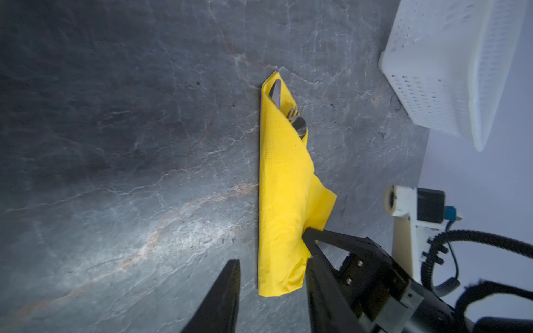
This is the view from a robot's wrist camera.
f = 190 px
Could the gripper sweep through the whole right half of the photo and hit the part of the white perforated basket located at (447, 66)? yes
Does dragging the white perforated basket located at (447, 66) rightward take it away from the middle of the image? yes
